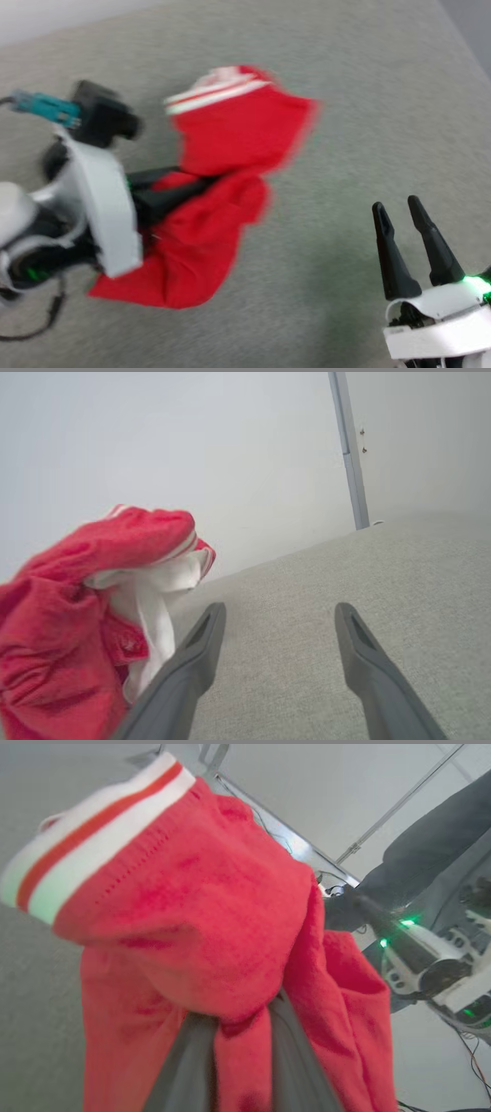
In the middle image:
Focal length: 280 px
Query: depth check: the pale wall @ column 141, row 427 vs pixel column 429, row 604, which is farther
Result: The pale wall @ column 141, row 427.
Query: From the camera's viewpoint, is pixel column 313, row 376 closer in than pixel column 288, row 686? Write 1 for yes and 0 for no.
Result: 0
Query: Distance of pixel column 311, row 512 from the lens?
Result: About 0.604 meters.
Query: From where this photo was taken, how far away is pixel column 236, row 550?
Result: About 0.624 meters.
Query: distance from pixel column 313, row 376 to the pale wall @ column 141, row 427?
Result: About 0.330 meters.
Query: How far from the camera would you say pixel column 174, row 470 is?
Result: About 0.559 meters.
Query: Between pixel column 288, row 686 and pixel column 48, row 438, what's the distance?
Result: About 0.587 meters.
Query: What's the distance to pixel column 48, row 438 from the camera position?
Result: About 0.531 meters.
